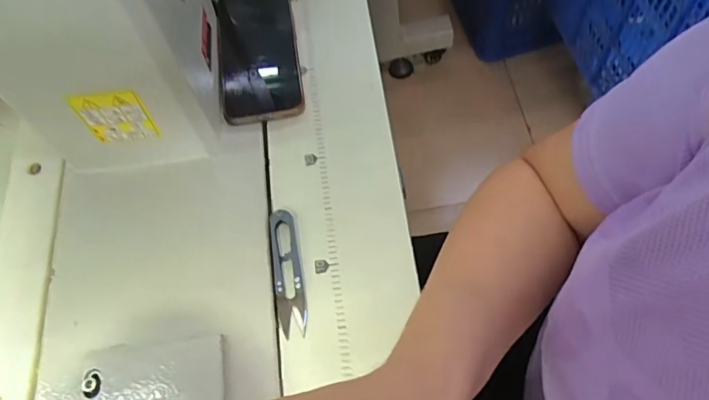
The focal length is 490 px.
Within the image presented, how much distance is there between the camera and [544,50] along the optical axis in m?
1.344

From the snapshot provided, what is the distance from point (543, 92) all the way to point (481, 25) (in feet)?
0.778

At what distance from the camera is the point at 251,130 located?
0.450 metres

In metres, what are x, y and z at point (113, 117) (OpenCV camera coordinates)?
(-0.184, -0.063, 0.371)

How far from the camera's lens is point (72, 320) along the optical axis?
38.1cm

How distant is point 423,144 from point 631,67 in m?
0.524

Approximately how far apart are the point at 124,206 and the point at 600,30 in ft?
3.407

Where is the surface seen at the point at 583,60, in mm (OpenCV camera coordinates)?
(527, -320, 1116)

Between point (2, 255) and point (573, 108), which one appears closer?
point (2, 255)

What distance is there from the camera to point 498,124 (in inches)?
51.07

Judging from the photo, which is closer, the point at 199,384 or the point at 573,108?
the point at 199,384

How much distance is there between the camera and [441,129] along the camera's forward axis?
1.311 metres

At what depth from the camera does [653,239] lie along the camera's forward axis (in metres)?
0.209

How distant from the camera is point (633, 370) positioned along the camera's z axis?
0.689 ft

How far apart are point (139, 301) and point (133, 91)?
0.162 meters

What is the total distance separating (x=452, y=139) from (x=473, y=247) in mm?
1076

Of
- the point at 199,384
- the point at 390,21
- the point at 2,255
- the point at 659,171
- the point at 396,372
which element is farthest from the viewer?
the point at 390,21

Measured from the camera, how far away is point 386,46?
4.207 feet

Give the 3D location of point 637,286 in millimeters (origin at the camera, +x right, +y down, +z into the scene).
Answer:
(123, 37, 211)

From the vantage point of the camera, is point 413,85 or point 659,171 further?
point 413,85

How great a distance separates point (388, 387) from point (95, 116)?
11.90 inches

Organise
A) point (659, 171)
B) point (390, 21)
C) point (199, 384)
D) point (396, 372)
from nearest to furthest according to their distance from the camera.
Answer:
point (396, 372)
point (659, 171)
point (199, 384)
point (390, 21)

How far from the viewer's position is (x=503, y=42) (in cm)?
136.4
